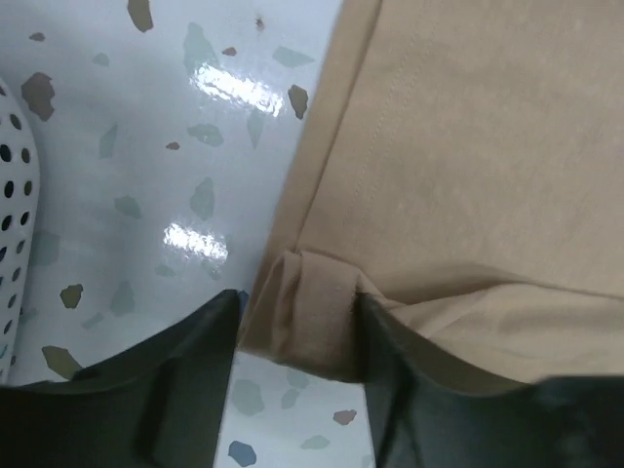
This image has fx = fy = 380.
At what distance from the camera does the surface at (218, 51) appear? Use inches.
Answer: 5.6 inches
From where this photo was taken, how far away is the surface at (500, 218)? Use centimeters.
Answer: 15.9 centimeters
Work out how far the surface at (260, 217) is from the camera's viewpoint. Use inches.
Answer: 6.1 inches
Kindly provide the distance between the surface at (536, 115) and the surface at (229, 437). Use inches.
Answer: 7.7 inches
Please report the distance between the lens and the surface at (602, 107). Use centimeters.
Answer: 15.0 centimeters
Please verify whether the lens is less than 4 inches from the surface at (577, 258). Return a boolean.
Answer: false
